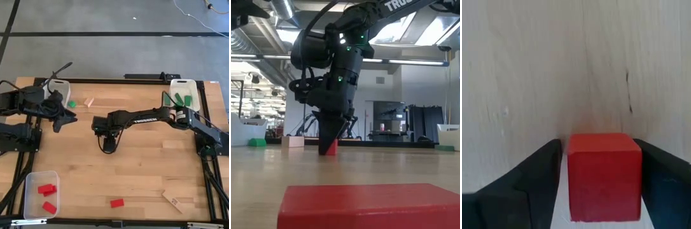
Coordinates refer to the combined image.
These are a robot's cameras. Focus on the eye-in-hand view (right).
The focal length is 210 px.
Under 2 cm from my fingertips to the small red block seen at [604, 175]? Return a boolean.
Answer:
False
